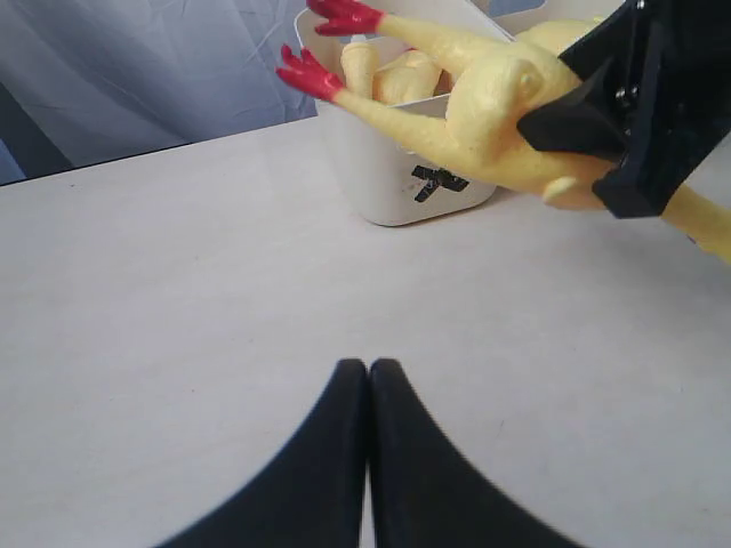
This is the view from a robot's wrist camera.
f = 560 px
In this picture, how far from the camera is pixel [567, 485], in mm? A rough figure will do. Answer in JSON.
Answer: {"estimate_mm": 367}
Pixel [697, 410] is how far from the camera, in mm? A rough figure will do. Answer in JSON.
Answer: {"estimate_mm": 395}
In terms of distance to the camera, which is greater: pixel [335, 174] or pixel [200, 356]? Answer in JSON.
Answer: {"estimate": "pixel [335, 174]"}
